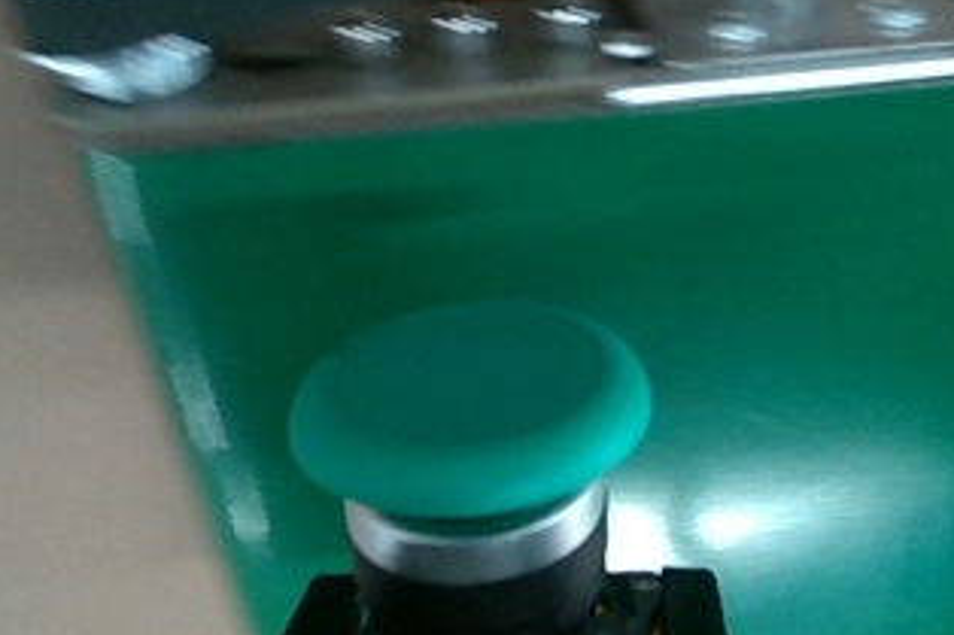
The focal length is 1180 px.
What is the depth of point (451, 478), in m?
0.117
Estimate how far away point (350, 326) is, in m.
0.186
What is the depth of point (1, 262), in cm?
25.4
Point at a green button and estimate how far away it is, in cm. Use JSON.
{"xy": [472, 408], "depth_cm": 12.5}
